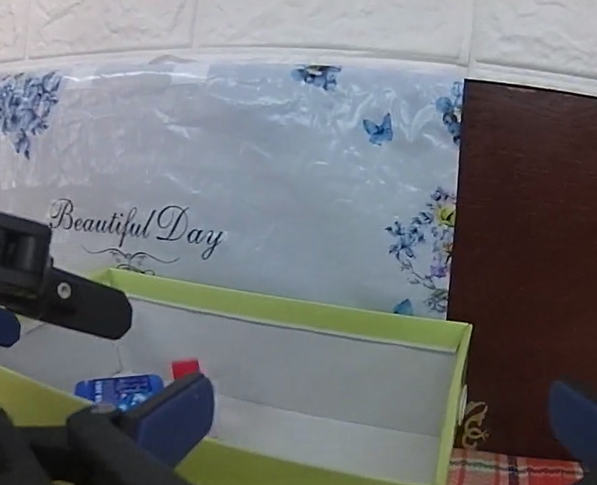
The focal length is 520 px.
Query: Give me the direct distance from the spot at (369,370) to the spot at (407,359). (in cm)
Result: 2.7 centimeters
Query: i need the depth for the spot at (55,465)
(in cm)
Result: Approximately 8.1 centimeters.
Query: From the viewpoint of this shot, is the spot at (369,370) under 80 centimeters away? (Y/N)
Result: Y
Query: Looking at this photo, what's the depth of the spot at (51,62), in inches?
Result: It's roughly 16.7 inches from the lens.
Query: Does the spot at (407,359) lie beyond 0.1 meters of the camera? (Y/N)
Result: Y
